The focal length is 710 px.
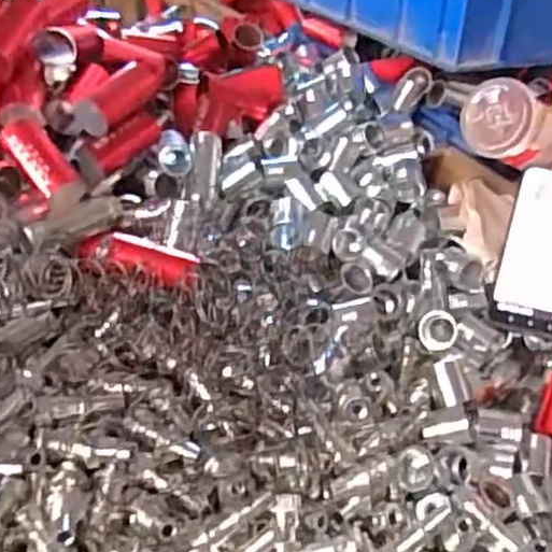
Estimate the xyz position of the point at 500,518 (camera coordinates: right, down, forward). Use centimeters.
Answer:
(15.0, 16.1, 46.9)

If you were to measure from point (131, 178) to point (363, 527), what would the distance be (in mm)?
321

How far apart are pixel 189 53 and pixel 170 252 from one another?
1.042 ft

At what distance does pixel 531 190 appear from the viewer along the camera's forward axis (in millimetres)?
618

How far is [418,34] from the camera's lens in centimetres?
71.0

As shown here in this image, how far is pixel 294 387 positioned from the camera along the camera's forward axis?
487mm

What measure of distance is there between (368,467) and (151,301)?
0.18 m

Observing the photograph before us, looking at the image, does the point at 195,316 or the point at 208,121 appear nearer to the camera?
the point at 195,316

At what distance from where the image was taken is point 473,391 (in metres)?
0.54

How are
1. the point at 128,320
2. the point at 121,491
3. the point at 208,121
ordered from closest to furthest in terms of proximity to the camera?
the point at 121,491
the point at 128,320
the point at 208,121

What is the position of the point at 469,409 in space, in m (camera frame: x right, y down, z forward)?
(0.146, 0.100, 0.529)

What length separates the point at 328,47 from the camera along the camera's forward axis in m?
0.84

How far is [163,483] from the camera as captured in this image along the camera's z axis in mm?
448

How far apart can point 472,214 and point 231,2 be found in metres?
0.52

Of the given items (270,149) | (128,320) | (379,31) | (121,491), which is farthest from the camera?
(379,31)

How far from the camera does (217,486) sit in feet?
1.47

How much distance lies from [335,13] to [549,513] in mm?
597

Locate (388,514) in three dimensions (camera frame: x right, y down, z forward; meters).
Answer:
(0.075, 0.156, 0.467)

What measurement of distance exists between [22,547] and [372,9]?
0.62 meters

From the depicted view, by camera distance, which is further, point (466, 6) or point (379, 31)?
point (379, 31)

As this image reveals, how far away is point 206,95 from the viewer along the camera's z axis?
2.090ft

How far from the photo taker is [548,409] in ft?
1.78
